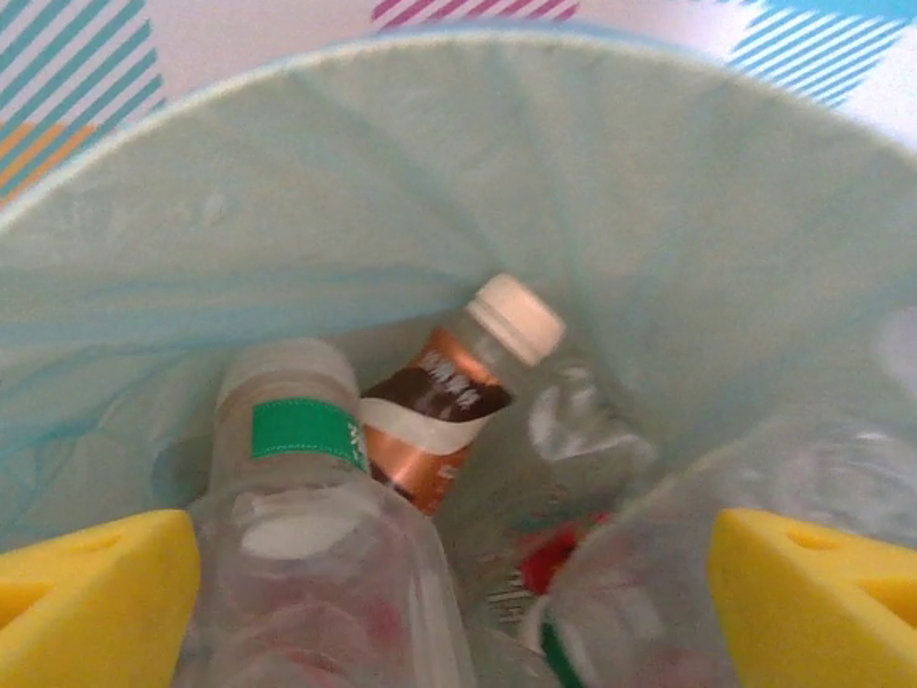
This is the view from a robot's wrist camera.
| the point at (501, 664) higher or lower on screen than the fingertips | lower |
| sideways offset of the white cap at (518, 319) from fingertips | 2.2 centimeters to the right |
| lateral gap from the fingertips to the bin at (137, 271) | 5.6 centimeters to the left |
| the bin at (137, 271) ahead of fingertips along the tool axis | 3.6 centimeters |
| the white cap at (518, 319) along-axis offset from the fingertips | 10.8 centimeters |
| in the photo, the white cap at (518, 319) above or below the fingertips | above |
